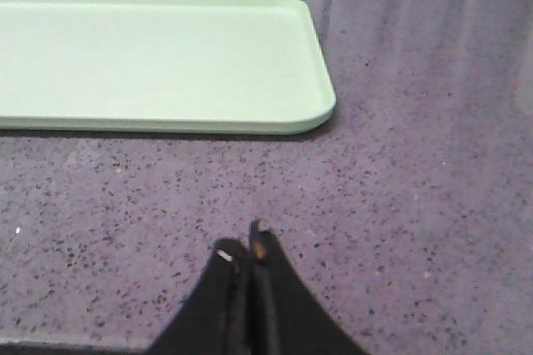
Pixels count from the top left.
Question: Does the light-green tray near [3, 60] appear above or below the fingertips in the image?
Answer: Above

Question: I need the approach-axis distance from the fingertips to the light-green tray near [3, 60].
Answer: 29.2 centimeters

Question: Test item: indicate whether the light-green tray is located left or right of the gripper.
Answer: Left

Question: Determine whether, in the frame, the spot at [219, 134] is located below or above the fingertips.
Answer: Above

